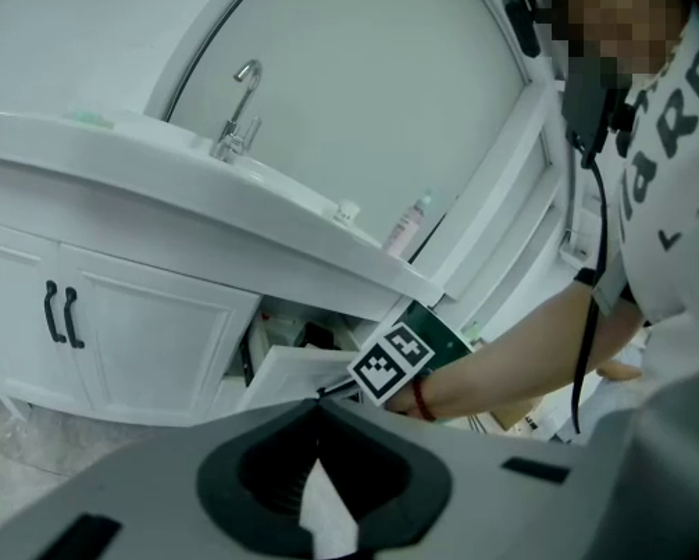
please estimate depth for the point at (x=146, y=181)
Options: 117.4 centimeters | 13.0 centimeters | 56.3 centimeters | 27.0 centimeters
Answer: 13.0 centimeters
depth from camera for the point at (x=132, y=286)
Options: 9.5 centimeters | 2.4 centimeters | 4.8 centimeters | 18.9 centimeters
Answer: 18.9 centimeters
Compute the depth of the point at (x=453, y=288) in camera coordinates.
Options: 96.5 centimeters | 22.3 centimeters | 200.9 centimeters | 46.3 centimeters
Answer: 200.9 centimeters
For the log: distance between the point at (x=266, y=242) and the point at (x=132, y=286)?
Options: 13.8 centimeters | 19.3 centimeters | 9.8 centimeters
Answer: 19.3 centimeters
Can you tell how far the point at (x=318, y=270) is from the camera?
Options: 32.2 centimeters | 21.5 centimeters
Answer: 32.2 centimeters
distance from camera to the point at (x=266, y=242)?
Options: 37.3 centimeters | 25.6 centimeters
Answer: 25.6 centimeters
Which has the lower depth value, the point at (x=406, y=120) or the point at (x=380, y=316)?
Options: the point at (x=380, y=316) | the point at (x=406, y=120)
Answer: the point at (x=380, y=316)
How far is it from the point at (x=406, y=120) over to the point at (x=318, y=270)?
Options: 295.1 centimeters | 104.1 centimeters | 61.8 centimeters | 175.2 centimeters
Answer: 104.1 centimeters
